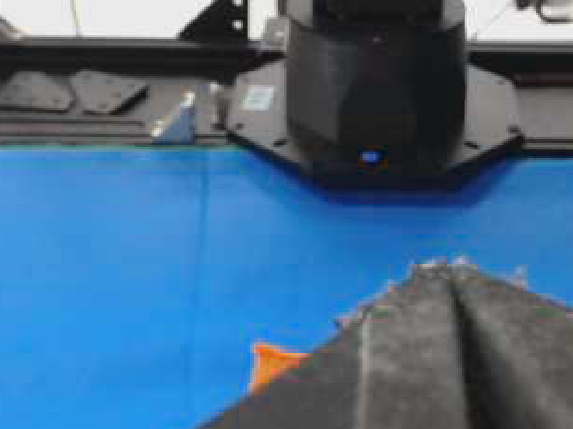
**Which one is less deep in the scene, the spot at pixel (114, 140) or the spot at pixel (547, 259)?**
spot at pixel (547, 259)

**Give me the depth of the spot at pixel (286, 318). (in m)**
0.650

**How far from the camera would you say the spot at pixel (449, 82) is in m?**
0.760

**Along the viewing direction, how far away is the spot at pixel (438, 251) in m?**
0.707

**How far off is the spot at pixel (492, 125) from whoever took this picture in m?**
0.799

